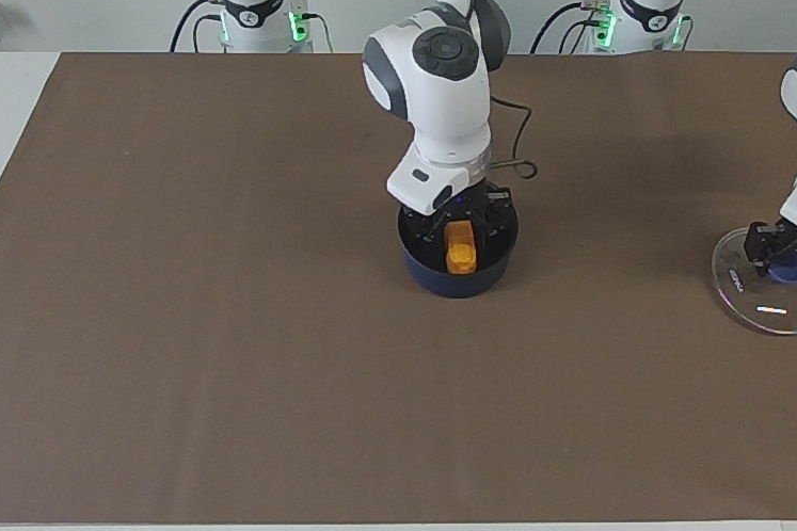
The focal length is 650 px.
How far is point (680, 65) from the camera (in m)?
1.219
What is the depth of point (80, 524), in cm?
77.3
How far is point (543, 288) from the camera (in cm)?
95.9
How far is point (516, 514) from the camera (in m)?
0.783
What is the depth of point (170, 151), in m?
1.099
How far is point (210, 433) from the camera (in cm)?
83.1
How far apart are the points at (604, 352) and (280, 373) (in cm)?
44.2
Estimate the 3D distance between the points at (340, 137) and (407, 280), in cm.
29.7
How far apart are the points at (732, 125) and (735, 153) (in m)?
0.061
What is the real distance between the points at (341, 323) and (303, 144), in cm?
33.4
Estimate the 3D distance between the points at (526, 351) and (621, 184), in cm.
33.6
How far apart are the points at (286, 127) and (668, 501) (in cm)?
80.0
